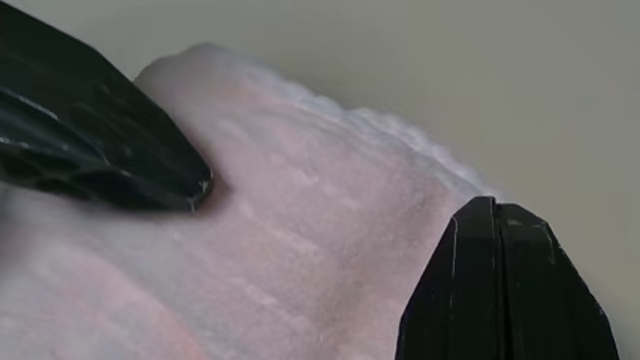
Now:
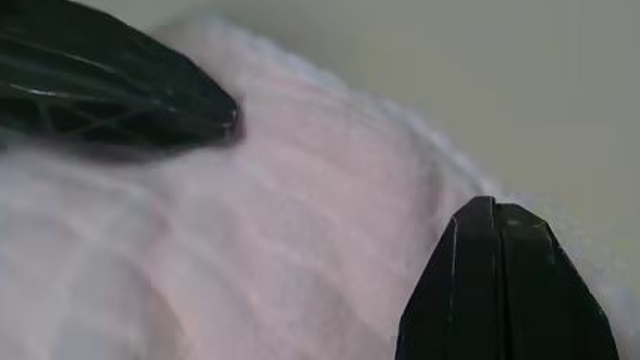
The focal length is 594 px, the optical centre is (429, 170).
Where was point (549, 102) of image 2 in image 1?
[548, 133]
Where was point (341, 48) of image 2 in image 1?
[359, 74]
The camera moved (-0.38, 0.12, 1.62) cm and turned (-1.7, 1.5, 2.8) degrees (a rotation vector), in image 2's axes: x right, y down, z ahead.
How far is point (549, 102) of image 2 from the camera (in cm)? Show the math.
Same point in image 1: (548, 133)
Lens distortion: small
Without the rotation = (548, 133) rotated by (1.7, -1.5, -2.8) degrees = (530, 110)
Shift in x = 530 - 549 = -19 px
Pixels from centre = 530 - 429 = 101 px
Depth = (focal length * move right - pixels from centre * move ahead) / shift = (594 * (-0.38) - 101 * 1.62) / (-19) = (-225.72 - 163.62) / (-19) = -389.34 / (-19) = 20.5 cm
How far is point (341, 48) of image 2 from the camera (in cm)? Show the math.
Same point in image 1: (359, 74)
Lens distortion: small
Without the rotation = (359, 74) rotated by (1.7, -1.5, -2.8) degrees = (338, 59)
Shift in y = 59 - 48 = 11 px
Pixels from centre = 59 - 170 = -111 px
Depth = (focal length * move down - pixels from centre * move ahead) / shift = (594 * 0.12 - (-111) * 1.62) / 11 = (71.28 - (-179.82)) / 11 = 251.1 / 11 = 22.8 cm
